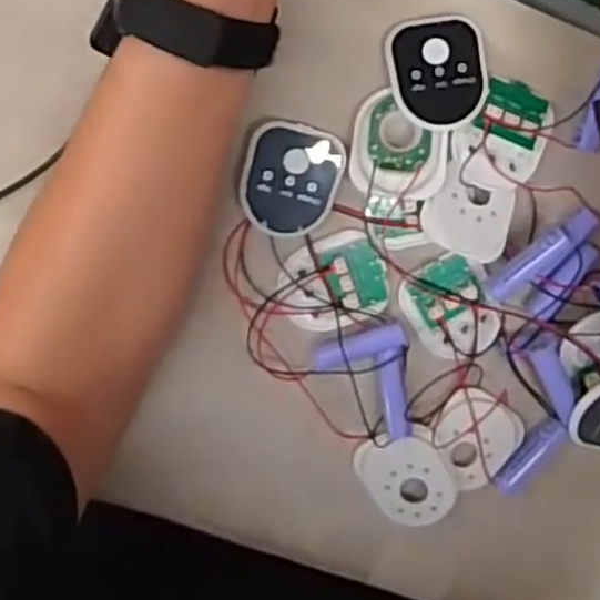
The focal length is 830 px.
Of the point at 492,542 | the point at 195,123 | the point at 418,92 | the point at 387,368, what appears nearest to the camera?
the point at 195,123

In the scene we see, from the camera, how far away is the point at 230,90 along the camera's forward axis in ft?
1.121

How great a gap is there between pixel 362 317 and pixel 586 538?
0.193 metres

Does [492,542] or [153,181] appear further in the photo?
[492,542]

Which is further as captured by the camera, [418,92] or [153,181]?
[418,92]

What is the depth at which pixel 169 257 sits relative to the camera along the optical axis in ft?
1.209

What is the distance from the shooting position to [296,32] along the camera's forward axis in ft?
1.340

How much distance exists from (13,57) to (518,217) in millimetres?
279

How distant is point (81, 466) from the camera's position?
15.55 inches

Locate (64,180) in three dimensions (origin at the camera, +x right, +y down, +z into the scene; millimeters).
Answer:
(-99, -50, 344)

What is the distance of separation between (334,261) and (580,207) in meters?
0.137

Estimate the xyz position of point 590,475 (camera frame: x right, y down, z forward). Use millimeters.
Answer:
(169, 100, 505)

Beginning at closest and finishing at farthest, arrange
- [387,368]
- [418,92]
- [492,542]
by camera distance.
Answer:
[418,92] → [387,368] → [492,542]

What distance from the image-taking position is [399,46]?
40.9 centimetres

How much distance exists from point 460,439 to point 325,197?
157 millimetres

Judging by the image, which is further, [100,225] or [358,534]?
[358,534]

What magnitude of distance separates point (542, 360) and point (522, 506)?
10.0 centimetres

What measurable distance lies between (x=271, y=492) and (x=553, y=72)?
0.274 meters

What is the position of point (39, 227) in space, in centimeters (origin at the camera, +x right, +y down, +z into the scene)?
(-11.2, -3.1, 35.4)

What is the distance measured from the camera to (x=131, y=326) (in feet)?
1.225

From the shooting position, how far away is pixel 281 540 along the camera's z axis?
1.591 feet

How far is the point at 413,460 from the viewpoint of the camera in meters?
0.472

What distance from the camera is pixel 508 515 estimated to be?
509 mm
